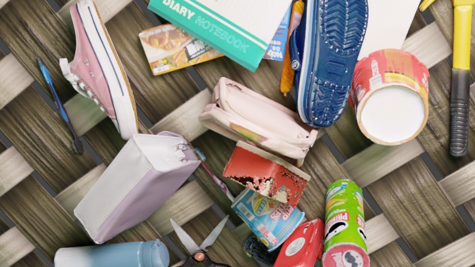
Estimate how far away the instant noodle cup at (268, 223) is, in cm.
109.6
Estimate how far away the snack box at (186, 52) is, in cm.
100.8
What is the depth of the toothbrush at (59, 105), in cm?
109.1
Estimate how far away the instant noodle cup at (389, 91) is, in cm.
96.5
